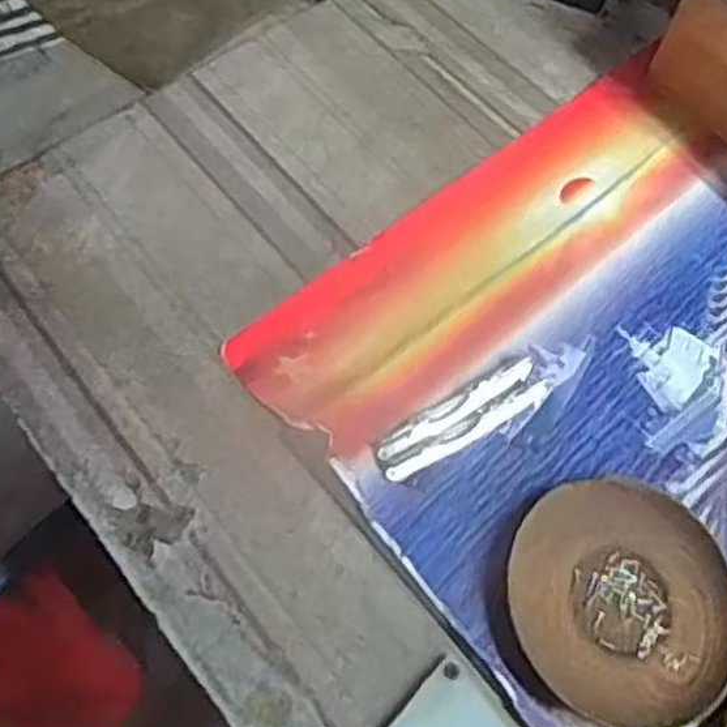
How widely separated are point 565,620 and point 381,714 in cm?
10.1

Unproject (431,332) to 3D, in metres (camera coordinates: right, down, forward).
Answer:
(0.041, -0.021, 0.519)

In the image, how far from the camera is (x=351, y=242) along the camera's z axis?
54.1 centimetres

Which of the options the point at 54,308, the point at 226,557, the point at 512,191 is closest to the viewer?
the point at 226,557

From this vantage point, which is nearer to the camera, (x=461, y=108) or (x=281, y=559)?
(x=281, y=559)

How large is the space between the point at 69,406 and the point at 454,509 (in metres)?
0.22

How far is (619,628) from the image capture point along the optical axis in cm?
45.7

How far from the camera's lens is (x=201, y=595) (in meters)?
0.45

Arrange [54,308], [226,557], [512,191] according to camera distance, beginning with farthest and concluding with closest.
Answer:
[512,191] > [54,308] > [226,557]

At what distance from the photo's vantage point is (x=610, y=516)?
47.8 cm

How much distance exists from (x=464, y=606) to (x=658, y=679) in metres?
0.10

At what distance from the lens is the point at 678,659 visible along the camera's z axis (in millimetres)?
449

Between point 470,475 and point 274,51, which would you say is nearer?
point 470,475

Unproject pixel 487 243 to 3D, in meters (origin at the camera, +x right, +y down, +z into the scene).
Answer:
(0.080, -0.079, 0.545)

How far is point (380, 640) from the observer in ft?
1.48

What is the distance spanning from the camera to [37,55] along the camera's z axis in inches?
22.90

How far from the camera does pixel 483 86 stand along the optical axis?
598mm

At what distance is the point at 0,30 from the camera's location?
0.59 metres

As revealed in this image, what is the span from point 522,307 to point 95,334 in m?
0.25

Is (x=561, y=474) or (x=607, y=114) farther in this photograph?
(x=607, y=114)

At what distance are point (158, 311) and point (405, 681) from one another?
9.43 inches

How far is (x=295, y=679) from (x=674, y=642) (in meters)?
0.19

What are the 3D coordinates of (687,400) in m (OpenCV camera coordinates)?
(0.190, 0.019, 0.514)
